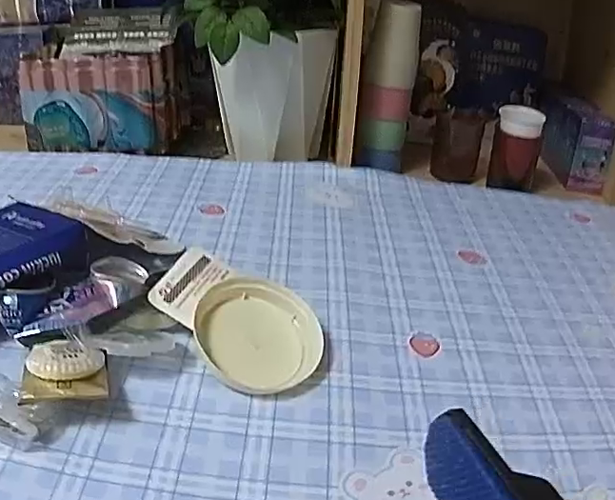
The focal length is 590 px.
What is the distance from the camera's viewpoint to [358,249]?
563 mm

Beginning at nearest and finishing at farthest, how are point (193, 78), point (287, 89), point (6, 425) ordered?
point (6, 425) → point (287, 89) → point (193, 78)

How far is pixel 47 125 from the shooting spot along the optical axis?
718mm

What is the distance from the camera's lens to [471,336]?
459 millimetres

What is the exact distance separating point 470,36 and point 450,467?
90.5 cm

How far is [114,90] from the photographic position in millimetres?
692

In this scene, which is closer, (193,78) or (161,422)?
(161,422)

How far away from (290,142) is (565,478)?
0.540 meters

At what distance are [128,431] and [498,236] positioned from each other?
0.439 metres

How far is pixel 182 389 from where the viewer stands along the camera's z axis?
37.6cm

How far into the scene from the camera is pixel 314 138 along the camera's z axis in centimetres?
77.5

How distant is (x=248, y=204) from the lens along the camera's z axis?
620mm

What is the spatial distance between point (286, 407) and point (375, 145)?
0.454 m

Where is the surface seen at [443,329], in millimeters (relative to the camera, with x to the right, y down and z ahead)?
(110, 62, 462)

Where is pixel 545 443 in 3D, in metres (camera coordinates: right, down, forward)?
(0.167, 0.128, 0.362)

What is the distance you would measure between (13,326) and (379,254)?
33.1 cm

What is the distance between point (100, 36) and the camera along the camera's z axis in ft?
2.630

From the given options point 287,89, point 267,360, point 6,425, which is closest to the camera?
point 6,425

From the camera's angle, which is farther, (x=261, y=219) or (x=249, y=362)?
(x=261, y=219)

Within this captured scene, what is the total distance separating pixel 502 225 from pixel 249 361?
0.373 m

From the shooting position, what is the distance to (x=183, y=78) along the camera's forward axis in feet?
2.659

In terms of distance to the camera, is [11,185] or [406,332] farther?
[11,185]

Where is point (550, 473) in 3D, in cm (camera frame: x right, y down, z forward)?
(16.3, 14.1, 33.9)
